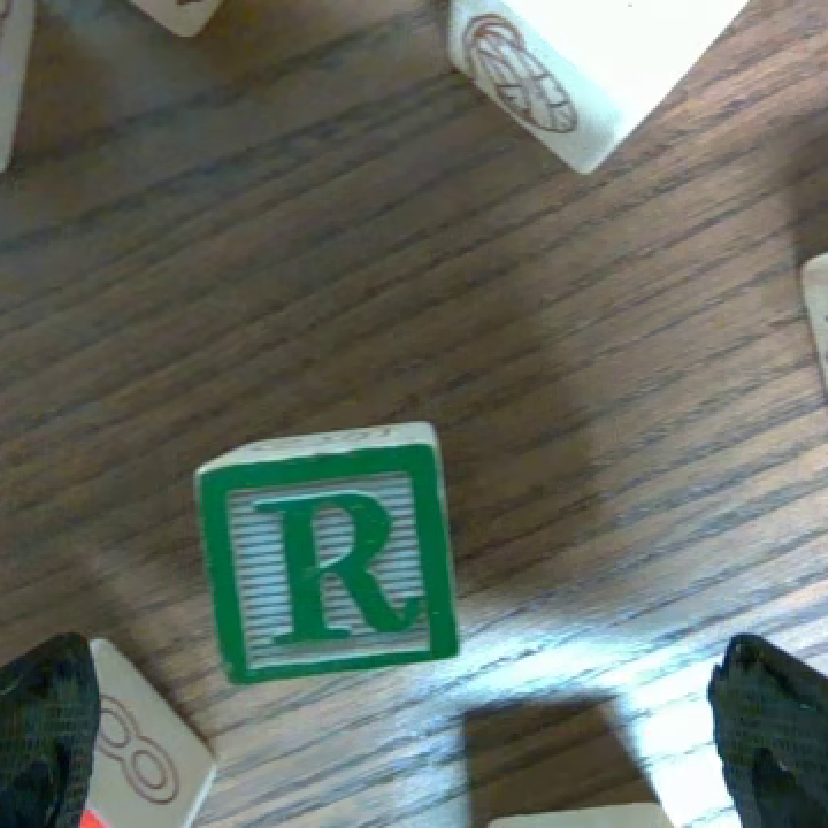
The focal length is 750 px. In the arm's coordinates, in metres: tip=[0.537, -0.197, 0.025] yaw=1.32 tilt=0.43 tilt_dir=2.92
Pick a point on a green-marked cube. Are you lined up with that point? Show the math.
Green-marked cube: at (325, 520)
Where the gripper would land: (390, 679)
Error right in the picture ≈ -0.009 m
Error up in the picture ≈ 0.022 m
Picture right, in the arm's axes = (cos(yaw), sin(yaw)) = (cos(1.32), sin(1.32)) = (0.248, 0.969)
Picture up, in the arm's axes = (-sin(yaw), cos(yaw)) = (-0.969, 0.248)
Move = error right * picture right + error up * picture up = -0.009 * (0.248, 0.969) + 0.022 * (-0.969, 0.248) = (-0.024, -0.003) m
New position = tip + move = (0.537, -0.197) + (-0.024, -0.003) = (0.513, -0.200) m
Distance to move = sqrt((-0.024)^2 + (-0.003)^2) = 0.024 m
Lined up (within 0.02 m)? 0.024 >= 0.02, so no
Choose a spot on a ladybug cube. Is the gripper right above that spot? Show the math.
Ladybug cube: at (580, 65)
Where the gripper would land: (390, 679)
Error right in the picture ≈ 0.022 m
Error up in the picture ≈ 0.076 m
Picture right, in the arm's axes = (cos(yaw), sin(yaw)) = (cos(1.32), sin(1.32)) = (0.248, 0.969)
Picture up, in the arm's axes = (-sin(yaw), cos(yaw)) = (-0.969, 0.248)
Move = error right * picture right + error up * picture up = 0.022 * (0.248, 0.969) + 0.076 * (-0.969, 0.248) = (-0.068, 0.040) m
New position = tip + move = (0.537, -0.197) + (-0.068, 0.040) = (0.469, -0.157) m
Distance to move = sqrt((-0.068)^2 + 0.040^2) = 0.079 m
Lined up (within 0.02 m)? 0.079 >= 0.02, so no
